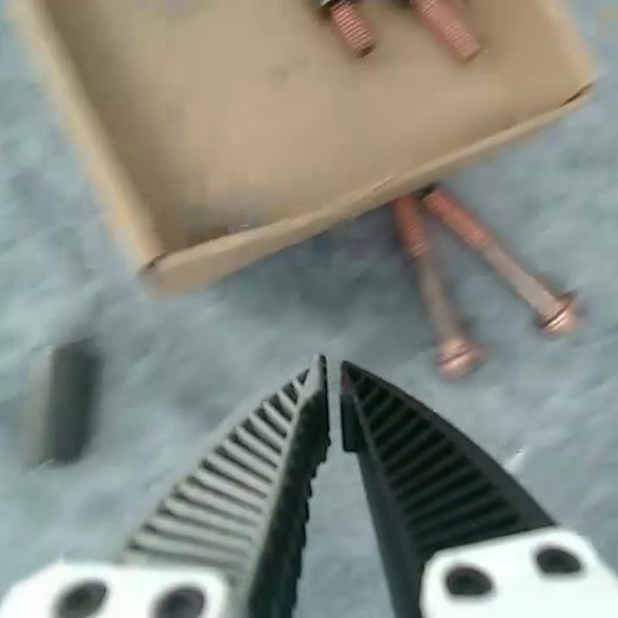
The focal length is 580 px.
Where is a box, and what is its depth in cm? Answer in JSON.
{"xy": [265, 130], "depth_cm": 19.8}
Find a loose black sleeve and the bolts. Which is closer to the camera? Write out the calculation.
Loose black sleeve: at (59, 401), depth ≈ 16.8 cm
Bolts: at (430, 298), depth ≈ 20.4 cm
Depths: 16.8 < 20.4
Answer: loose black sleeve
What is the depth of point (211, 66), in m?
0.194
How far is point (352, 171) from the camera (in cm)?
20.3
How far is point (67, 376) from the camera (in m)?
0.170
